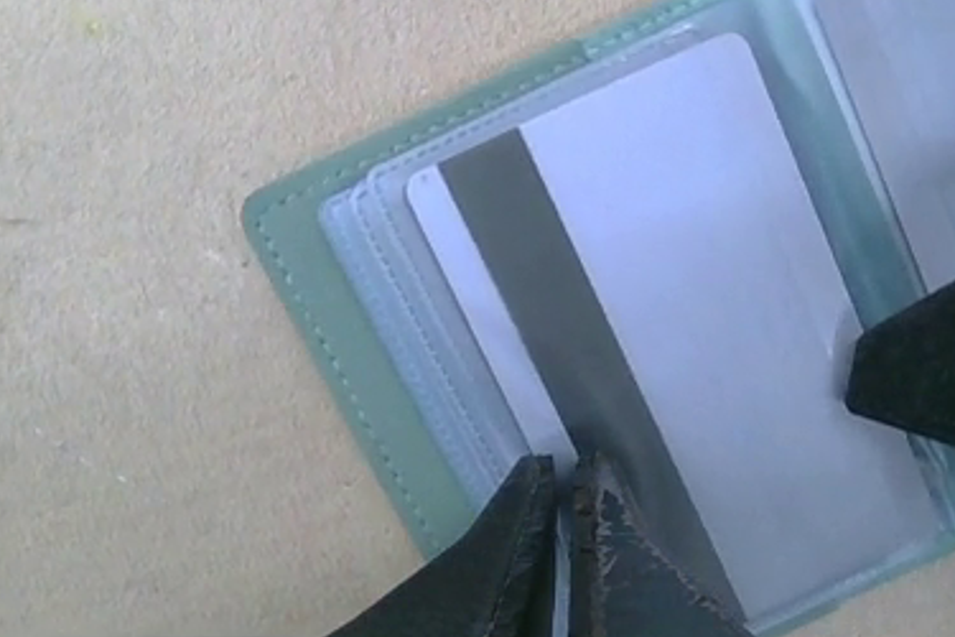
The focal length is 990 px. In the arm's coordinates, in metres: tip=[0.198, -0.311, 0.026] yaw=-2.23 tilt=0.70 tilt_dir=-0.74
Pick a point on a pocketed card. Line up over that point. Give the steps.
Pocketed card: pixel (630, 250)
Where the gripper would land: (566, 449)
Offset right in the image ≈ 0.011 m
Offset up in the image ≈ 0.034 m
Image right, in the arm's axes = (cos(yaw), sin(yaw)) = (cos(-2.23), sin(-2.23)) = (-0.612, -0.790)
Image up, in the arm's axes = (-sin(yaw), cos(yaw)) = (0.790, -0.612)
Move = offset right × image right + offset up × image up = 0.011 × (-0.612, -0.790) + 0.034 × (0.790, -0.612) = (0.020, -0.029) m
Goal = tip + move = (0.198, -0.311) + (0.020, -0.029) = (0.218, -0.340) m
Distance to move = √(0.020² + (-0.029)²) = 0.035 m
Already lined up (within 0.02 m)? 0.035 ≥ 0.02, so no
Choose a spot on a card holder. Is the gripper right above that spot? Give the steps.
Card holder: pixel (352, 266)
Where the gripper would land: (566, 449)
Offset right in the image ≈ -0.034 m
Offset up in the image ≈ 0.031 m
Image right, in the arm's axes = (cos(yaw), sin(yaw)) = (cos(-2.23), sin(-2.23)) = (-0.612, -0.790)
Image up, in the arm's axes = (-sin(yaw), cos(yaw)) = (0.790, -0.612)
Move = offset right × image right + offset up × image up = -0.034 × (-0.612, -0.790) + 0.031 × (0.790, -0.612) = (0.045, 0.008) m
Goal = tip + move = (0.198, -0.311) + (0.045, 0.008) = (0.243, -0.303) m
Distance to move = √(0.045² + 0.008²) = 0.046 m
Lined up (within 0.02 m)? 0.046 ≥ 0.02, so no
